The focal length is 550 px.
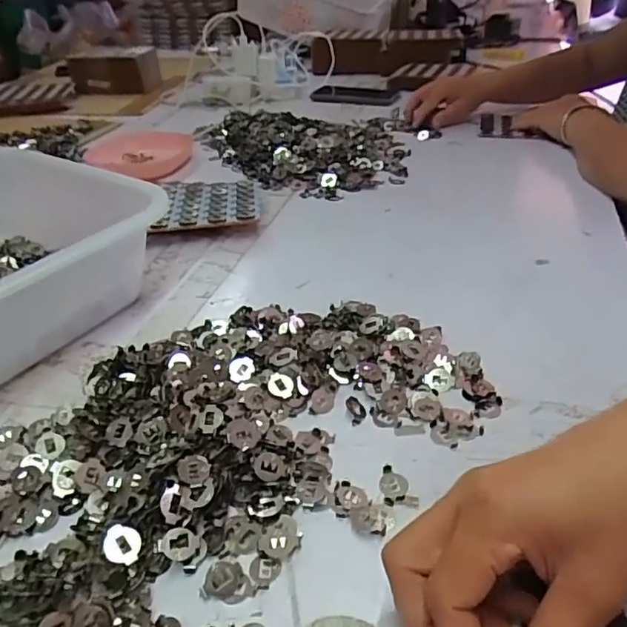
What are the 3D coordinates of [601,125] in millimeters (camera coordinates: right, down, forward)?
(367, -240, 705)

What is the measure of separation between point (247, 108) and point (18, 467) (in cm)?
84.0

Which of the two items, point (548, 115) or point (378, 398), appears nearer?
point (378, 398)

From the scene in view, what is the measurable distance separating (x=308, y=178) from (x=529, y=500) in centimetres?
55.5

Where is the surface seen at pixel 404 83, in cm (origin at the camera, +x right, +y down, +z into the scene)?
(18.2, -46.1, 110.8)

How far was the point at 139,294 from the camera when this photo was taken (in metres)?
0.511

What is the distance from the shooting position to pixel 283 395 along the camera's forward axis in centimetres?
37.3

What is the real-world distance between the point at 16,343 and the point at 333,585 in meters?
0.289

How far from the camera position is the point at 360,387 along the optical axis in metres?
0.388

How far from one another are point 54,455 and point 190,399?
0.290ft

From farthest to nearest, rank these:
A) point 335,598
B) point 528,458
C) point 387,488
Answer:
1. point 387,488
2. point 335,598
3. point 528,458

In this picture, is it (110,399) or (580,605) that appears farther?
(110,399)

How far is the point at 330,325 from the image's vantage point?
1.429 ft

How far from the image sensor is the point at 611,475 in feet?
0.741

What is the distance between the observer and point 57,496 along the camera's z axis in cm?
32.1

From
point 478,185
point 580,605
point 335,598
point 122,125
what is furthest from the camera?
point 122,125

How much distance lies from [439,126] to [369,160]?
0.689 feet

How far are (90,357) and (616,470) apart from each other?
369 mm

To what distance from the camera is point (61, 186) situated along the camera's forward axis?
0.544 metres

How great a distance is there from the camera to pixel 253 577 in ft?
0.924

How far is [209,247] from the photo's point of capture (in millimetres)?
581

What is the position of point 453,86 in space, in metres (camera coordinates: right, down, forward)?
(0.229, -0.370, 0.900)

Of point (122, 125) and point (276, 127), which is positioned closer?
point (276, 127)
